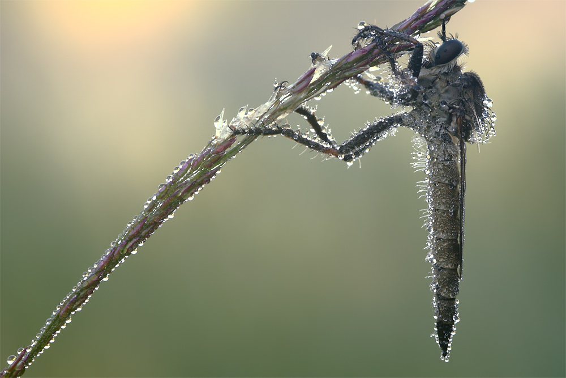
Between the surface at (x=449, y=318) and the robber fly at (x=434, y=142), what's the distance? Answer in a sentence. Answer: It's about 0.5 inches.
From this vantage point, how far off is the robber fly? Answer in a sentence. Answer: It's roughly 1.5 inches from the lens.
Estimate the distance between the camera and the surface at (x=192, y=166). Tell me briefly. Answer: About 1.1 inches.
